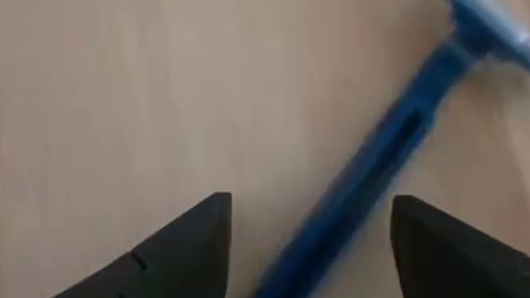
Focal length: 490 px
The forward distance from the fingertips along the gripper's axis to the dark blue razor at pixel 400,141 is 21 mm.
The lateral offset of the dark blue razor at pixel 400,141 from the gripper fingertips is 21 mm to the right.
The vertical component of the dark blue razor at pixel 400,141's offset from the gripper axis, in the wrist image, is 8 mm up.
